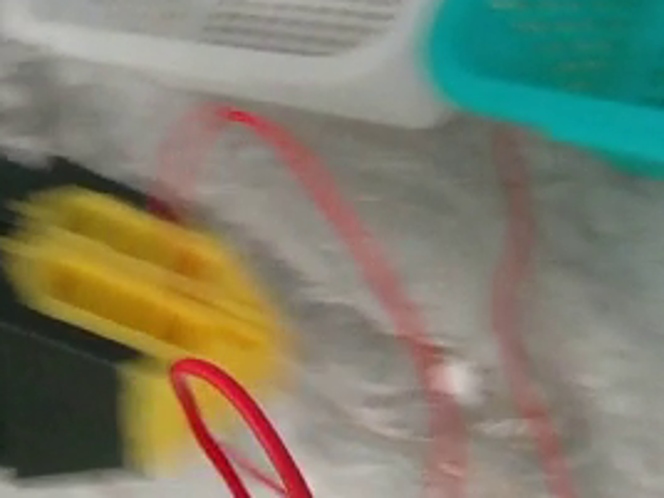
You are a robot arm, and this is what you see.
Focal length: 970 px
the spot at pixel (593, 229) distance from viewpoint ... 40 cm
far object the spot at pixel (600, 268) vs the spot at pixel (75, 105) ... The spot at pixel (75, 105)
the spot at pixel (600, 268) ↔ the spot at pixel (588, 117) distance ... 11 cm
